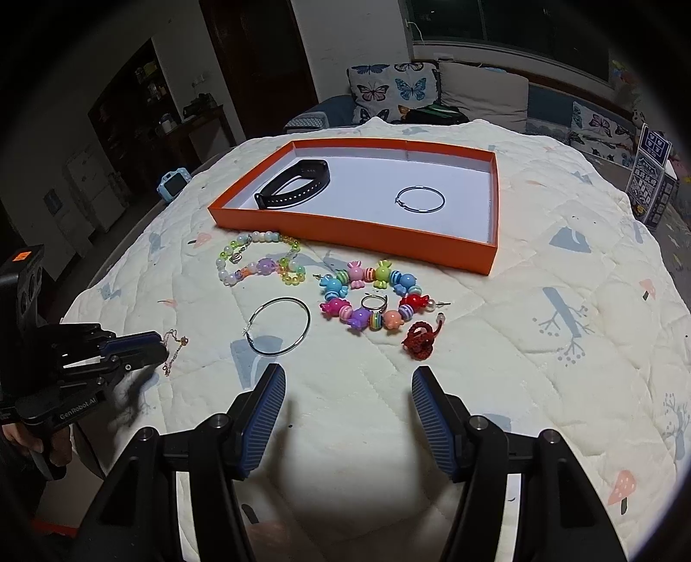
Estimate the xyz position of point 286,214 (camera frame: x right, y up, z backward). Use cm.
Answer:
(-5.3, 7.5, -22.2)

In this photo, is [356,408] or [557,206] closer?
[356,408]

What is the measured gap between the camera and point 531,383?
12.2 cm

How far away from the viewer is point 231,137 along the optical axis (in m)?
2.21

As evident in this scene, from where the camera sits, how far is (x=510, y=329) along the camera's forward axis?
5.78 inches

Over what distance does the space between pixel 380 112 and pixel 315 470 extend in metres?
1.88

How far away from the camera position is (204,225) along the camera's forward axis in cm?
30.1

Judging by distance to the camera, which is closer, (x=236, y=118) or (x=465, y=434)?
(x=465, y=434)

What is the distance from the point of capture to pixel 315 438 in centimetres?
13.0

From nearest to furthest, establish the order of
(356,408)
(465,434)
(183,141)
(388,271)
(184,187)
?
(465,434), (356,408), (388,271), (184,187), (183,141)

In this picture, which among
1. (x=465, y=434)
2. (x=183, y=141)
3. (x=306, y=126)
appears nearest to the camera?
(x=465, y=434)

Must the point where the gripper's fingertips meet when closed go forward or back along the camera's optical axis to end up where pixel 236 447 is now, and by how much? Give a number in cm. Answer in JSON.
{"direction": "back", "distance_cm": 6.3}

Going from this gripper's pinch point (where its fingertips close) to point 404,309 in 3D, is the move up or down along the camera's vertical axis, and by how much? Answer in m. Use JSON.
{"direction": "up", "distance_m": 0.030}

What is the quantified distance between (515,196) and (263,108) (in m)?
2.56

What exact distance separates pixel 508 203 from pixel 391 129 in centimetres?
29.2

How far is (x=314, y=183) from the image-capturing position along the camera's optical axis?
0.28 metres

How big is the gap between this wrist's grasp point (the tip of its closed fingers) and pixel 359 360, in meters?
0.03

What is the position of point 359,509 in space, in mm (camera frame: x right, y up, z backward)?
(6, -105, -101)

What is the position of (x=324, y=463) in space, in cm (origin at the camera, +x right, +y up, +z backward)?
(-1.2, -8.6, -12.0)

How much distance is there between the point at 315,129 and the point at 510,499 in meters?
1.53

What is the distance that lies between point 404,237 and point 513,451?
6.24 inches

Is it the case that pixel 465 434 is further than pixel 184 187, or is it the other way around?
pixel 184 187

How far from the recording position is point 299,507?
105 millimetres

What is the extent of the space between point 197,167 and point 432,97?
2.68 meters

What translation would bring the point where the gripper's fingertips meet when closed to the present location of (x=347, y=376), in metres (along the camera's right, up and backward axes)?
(-0.001, -0.009, -0.023)

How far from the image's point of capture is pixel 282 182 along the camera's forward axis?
0.31 m

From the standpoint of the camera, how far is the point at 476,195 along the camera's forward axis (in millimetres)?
245
